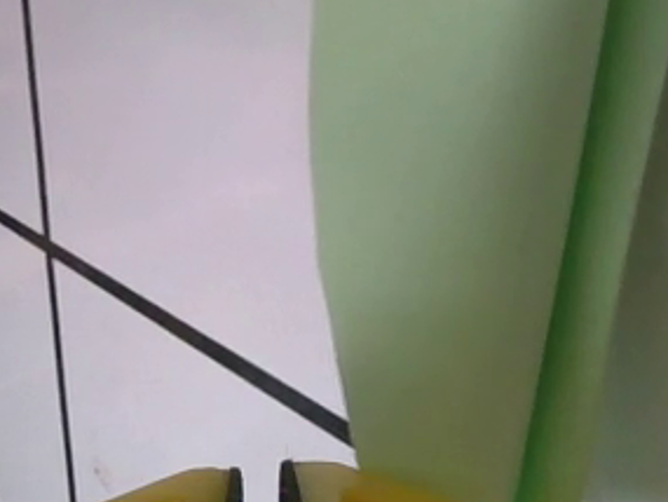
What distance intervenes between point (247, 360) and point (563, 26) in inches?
3.45

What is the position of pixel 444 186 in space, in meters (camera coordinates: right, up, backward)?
(0.010, 0.006, -0.088)

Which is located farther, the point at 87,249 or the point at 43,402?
the point at 43,402

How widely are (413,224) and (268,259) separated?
2.05 inches

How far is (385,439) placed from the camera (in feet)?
0.330

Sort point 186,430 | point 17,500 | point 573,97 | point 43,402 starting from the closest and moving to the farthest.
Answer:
point 573,97, point 186,430, point 43,402, point 17,500

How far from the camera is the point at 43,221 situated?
0.653 feet

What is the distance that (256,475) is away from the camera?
0.157m

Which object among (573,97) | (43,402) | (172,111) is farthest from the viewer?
(43,402)

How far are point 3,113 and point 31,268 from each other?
0.037m

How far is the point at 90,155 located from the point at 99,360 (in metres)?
0.045

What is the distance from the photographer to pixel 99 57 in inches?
6.40

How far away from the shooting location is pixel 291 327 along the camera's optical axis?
13.9 cm

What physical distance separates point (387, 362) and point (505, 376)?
12 mm

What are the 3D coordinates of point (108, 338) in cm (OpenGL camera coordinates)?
(-4.6, -1.8, -18.8)

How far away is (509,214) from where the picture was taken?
0.086 metres

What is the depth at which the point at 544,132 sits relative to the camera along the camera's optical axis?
0.083m

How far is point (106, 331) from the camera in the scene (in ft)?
0.618

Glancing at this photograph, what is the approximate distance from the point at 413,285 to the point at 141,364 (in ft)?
0.329

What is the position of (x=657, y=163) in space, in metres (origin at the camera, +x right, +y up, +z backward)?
(0.030, 0.008, -0.089)

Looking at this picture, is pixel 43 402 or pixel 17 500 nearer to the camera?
pixel 43 402

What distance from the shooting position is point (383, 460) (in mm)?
102

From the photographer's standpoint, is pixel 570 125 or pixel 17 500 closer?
pixel 570 125
